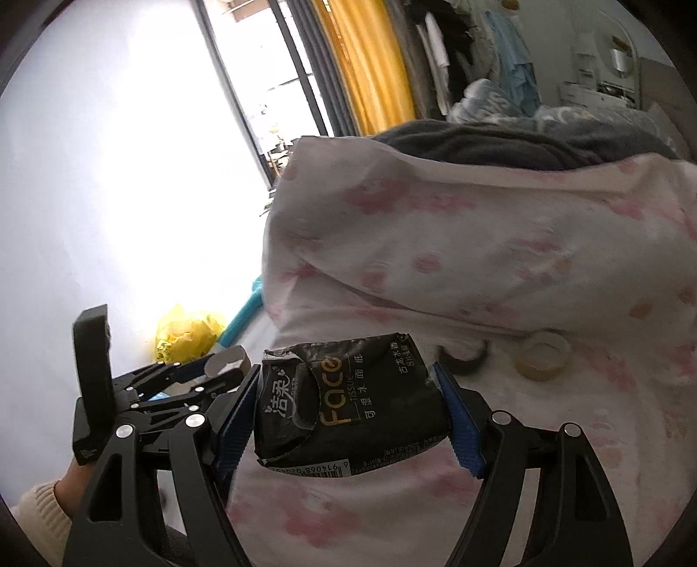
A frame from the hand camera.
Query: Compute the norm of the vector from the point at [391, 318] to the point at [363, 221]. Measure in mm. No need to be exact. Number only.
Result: 119
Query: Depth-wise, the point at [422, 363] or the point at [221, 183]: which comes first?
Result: point at [422, 363]
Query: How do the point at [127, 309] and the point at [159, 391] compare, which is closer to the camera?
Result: point at [159, 391]
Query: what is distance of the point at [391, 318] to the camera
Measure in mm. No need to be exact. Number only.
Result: 272
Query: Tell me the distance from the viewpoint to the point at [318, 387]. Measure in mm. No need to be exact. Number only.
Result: 96
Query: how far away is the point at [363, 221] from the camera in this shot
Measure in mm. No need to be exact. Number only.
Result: 308
